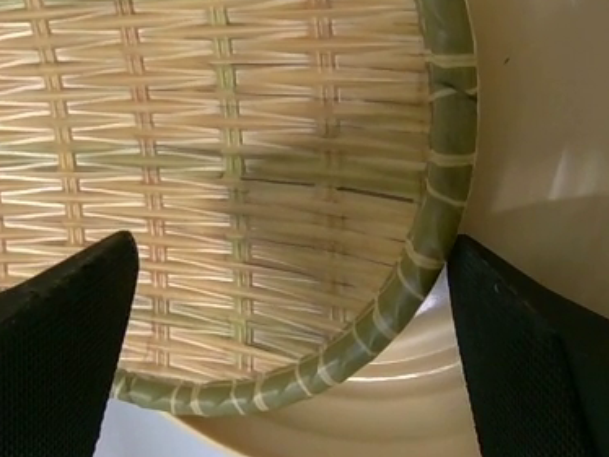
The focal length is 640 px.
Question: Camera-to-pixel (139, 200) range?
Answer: About 16.5 cm

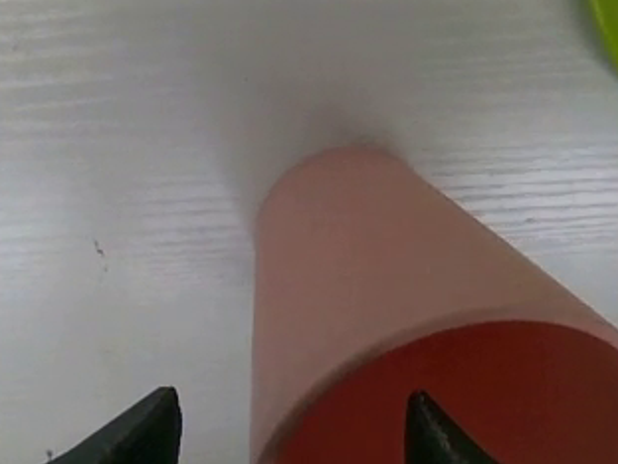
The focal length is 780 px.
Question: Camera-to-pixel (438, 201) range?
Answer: About 20.3 cm

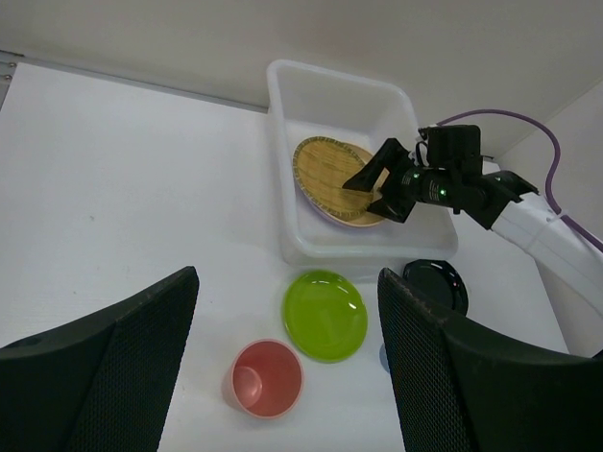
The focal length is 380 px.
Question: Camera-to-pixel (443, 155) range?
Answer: About 53.7 cm

